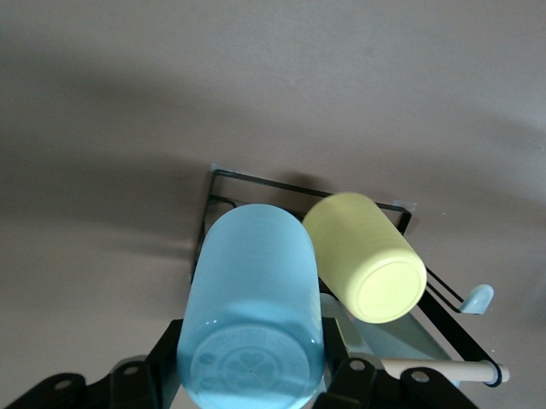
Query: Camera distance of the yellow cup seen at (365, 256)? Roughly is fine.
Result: 24 cm
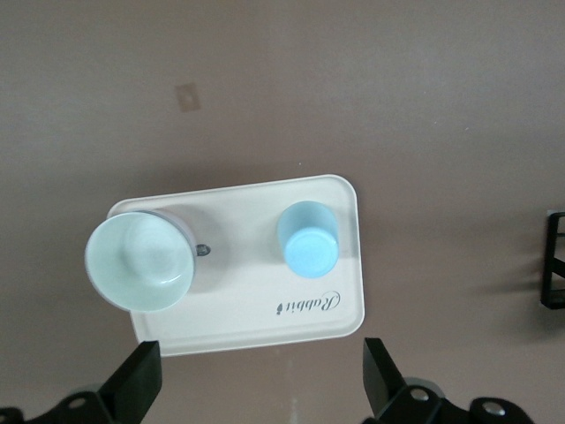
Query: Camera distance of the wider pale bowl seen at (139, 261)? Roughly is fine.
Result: 42 cm
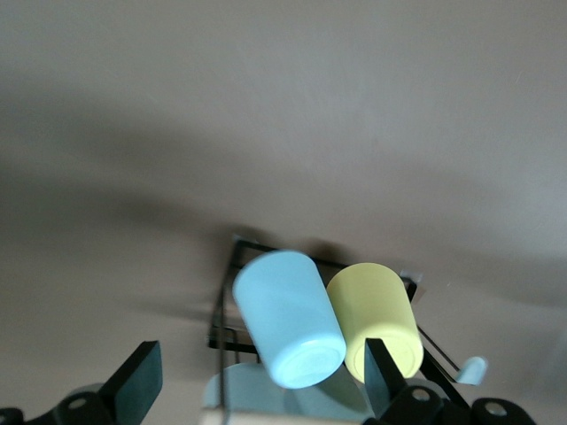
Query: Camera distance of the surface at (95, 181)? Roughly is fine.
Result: 33 cm
